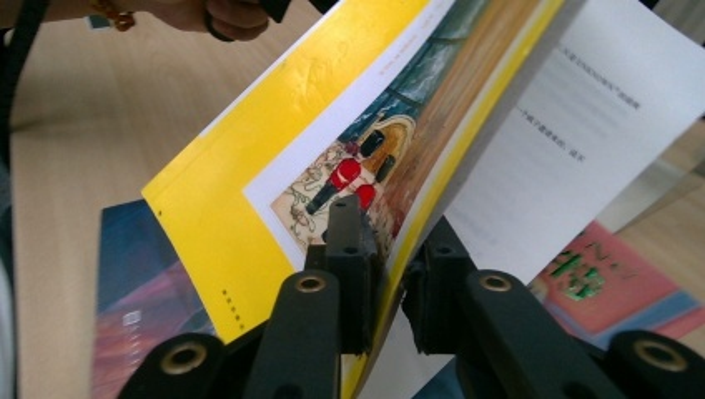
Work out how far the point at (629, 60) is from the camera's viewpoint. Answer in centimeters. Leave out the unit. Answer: 11.3
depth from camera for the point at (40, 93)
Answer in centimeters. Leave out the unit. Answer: 32.4
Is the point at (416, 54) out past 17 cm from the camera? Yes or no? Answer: no
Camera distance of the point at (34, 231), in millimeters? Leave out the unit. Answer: 229
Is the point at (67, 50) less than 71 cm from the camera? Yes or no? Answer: yes
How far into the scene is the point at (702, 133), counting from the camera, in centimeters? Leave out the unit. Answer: 36.5
